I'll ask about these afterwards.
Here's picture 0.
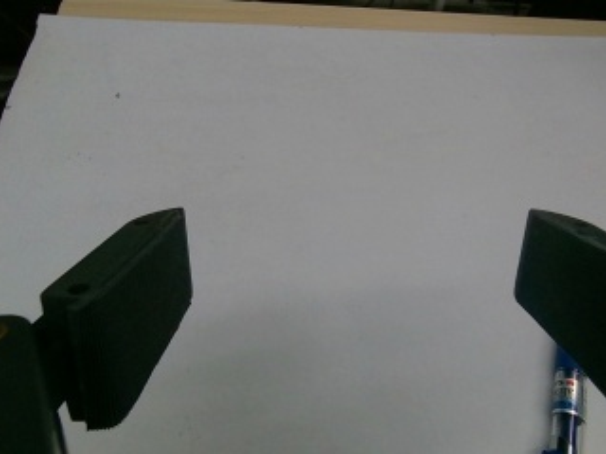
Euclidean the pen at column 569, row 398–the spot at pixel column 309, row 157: 17.8 centimeters
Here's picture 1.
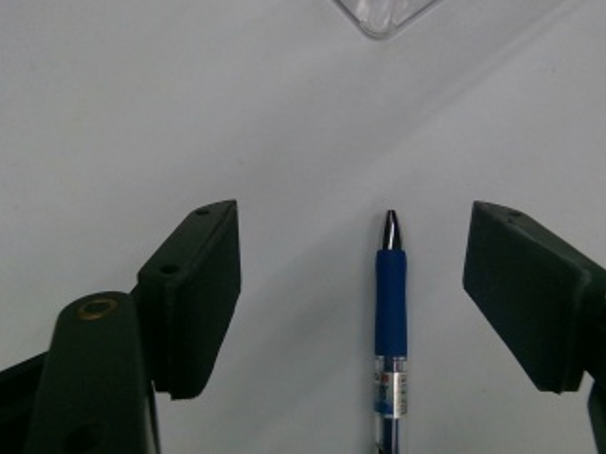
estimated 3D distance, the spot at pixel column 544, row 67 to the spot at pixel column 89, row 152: 20.0 centimeters
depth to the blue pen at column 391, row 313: 14.5 centimeters
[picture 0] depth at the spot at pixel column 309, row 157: 25.2 centimeters
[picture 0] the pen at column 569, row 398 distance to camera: 15.9 centimeters
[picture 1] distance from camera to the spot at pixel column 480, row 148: 16.8 centimeters
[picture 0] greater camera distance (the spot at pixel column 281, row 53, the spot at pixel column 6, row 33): The spot at pixel column 6, row 33
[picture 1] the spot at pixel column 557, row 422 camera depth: 14.3 centimeters
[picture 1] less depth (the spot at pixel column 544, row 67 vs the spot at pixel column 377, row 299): The spot at pixel column 377, row 299
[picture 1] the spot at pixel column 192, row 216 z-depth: 9.6 centimeters
